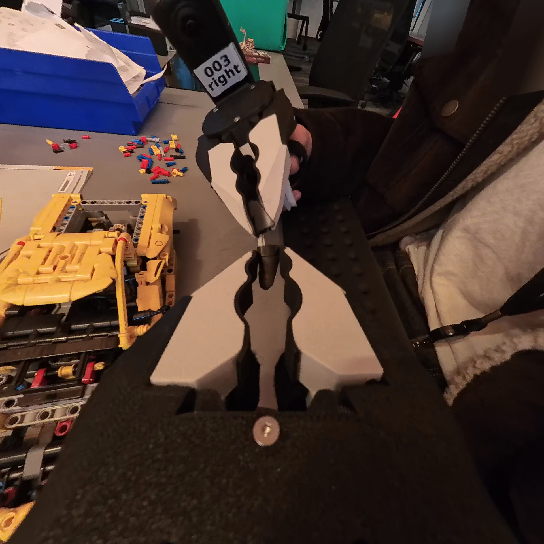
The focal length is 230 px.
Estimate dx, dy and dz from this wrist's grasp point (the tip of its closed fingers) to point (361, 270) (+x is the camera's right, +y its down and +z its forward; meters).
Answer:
(0.095, 0.013, 0.089)

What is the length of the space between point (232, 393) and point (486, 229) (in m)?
0.277

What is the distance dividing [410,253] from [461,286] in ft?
0.359

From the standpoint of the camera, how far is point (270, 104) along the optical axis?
190 mm

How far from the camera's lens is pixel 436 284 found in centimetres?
26.2

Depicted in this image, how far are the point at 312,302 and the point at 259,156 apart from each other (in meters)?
0.126

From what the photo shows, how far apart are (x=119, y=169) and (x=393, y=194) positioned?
39.2 centimetres

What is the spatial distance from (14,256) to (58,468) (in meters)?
0.179

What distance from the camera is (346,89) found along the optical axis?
97.2 cm

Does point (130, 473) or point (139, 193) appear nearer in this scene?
point (130, 473)

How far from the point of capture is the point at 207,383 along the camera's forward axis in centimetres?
6.4

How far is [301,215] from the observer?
299 millimetres

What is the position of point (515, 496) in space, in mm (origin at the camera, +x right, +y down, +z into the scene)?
(154, 142, 144)

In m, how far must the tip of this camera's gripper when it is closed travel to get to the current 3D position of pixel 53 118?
0.492

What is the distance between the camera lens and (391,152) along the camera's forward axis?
0.279m

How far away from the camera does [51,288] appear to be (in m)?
0.144

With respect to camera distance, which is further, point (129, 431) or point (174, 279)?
point (174, 279)

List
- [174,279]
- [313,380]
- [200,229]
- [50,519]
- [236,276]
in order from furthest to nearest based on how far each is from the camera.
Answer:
[200,229] → [174,279] → [236,276] → [313,380] → [50,519]

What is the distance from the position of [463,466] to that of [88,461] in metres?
0.079

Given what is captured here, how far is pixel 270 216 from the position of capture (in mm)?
148

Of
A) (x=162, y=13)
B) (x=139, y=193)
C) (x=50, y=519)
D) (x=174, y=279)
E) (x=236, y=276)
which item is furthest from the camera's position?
(x=139, y=193)

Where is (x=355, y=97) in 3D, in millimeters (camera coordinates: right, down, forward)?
(342, -718, 937)

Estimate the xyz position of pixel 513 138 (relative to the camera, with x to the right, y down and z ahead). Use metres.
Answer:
(0.203, -0.112, 0.192)

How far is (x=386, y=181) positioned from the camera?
0.295m

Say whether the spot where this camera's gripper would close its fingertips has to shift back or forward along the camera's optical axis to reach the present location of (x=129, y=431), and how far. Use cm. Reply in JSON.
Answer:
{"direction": "back", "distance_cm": 10.0}

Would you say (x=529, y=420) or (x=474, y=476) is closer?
(x=474, y=476)

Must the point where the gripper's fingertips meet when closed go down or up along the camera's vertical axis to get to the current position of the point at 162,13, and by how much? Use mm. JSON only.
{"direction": "up", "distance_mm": 157}
